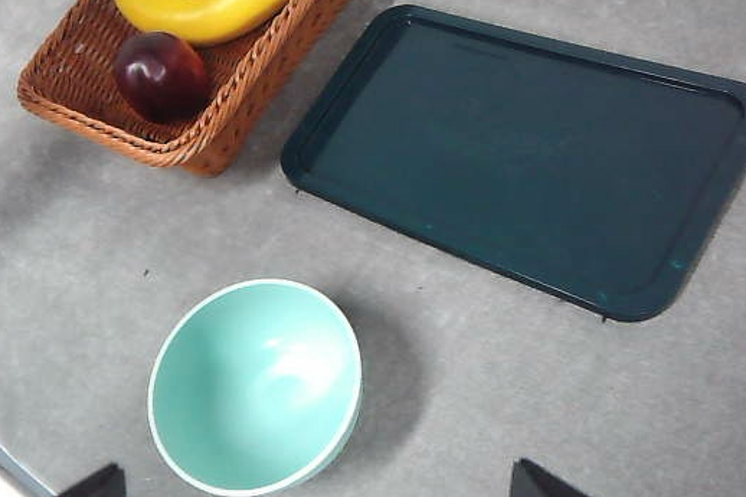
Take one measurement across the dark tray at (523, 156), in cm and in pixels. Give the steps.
Real size ~ 27.0 cm
Opposite edges: (343, 61), (719, 219)
Size in the image = sqrt((719 - 343)**2 + (219 - 61)**2) = 408 px
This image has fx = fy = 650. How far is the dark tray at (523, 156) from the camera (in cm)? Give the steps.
Distance = focal length * real size / size in the image = 650 * 27.0 / 408 = 43.0 cm
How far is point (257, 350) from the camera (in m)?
0.397
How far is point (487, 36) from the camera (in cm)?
44.7
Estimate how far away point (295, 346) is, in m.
0.398
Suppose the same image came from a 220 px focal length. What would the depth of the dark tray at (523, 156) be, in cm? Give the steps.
Distance = focal length * real size / size in the image = 220 * 27.0 / 408 = 14.6 cm
